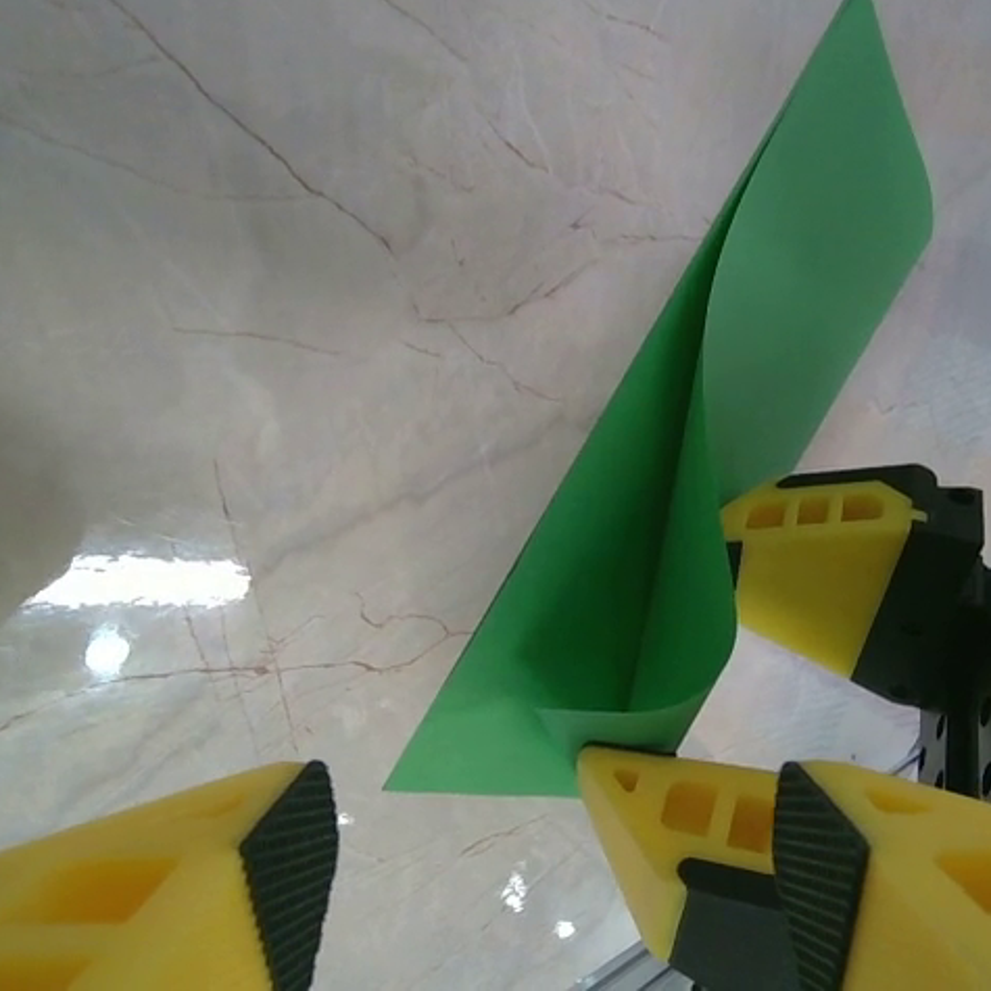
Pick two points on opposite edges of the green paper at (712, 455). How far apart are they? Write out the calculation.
Real size ≈ 20.1 cm
Endpoints: (514, 793), (907, 123)
Apparent size = sqrt((907 - 514)^2 + (793 - 123)^2) = 777 px
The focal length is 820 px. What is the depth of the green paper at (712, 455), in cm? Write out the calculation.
Distance = focal length * real size / apparent size = 820 * 20.1 / 777 = 21.2 cm
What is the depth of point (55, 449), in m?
0.092
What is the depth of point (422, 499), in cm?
13.9
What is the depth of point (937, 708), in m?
0.204
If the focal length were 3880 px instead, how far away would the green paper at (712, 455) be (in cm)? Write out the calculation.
Distance = focal length * real size / apparent size = 3880 * 20.1 / 777 = 100.4 cm
